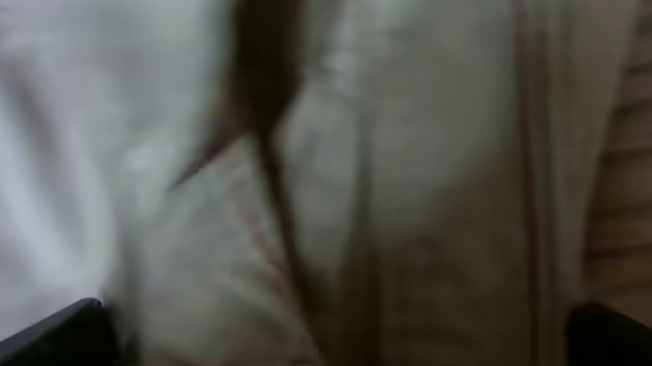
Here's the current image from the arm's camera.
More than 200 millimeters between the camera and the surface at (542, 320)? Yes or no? No.
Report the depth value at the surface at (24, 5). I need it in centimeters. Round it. 13 centimeters.
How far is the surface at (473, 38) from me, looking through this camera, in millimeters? 103 millimeters.
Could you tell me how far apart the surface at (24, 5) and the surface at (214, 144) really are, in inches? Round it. 3 inches.
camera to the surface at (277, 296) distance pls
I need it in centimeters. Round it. 12 centimeters.
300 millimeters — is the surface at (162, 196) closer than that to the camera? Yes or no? Yes.
